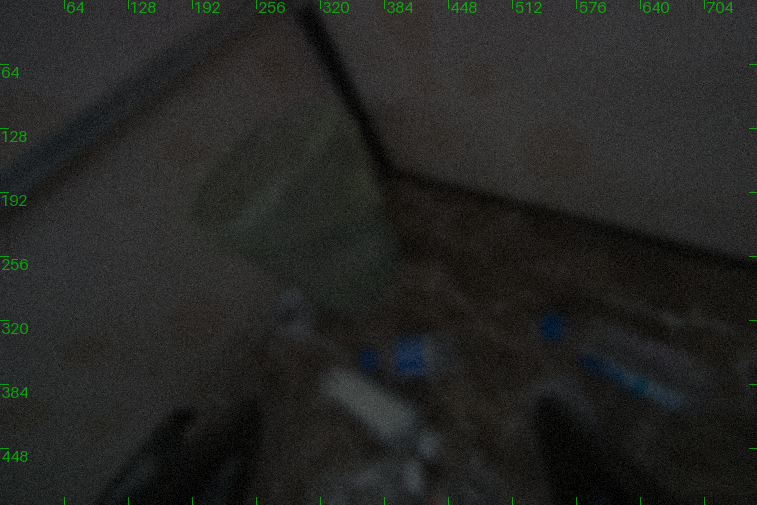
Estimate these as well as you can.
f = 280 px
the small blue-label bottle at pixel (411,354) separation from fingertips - 327mm
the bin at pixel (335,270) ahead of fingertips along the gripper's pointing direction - 339mm
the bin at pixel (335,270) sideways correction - 99mm to the left
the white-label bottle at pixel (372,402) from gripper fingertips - 335mm
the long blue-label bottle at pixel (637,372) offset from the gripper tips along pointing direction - 151mm
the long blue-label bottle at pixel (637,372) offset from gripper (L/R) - 260mm to the right
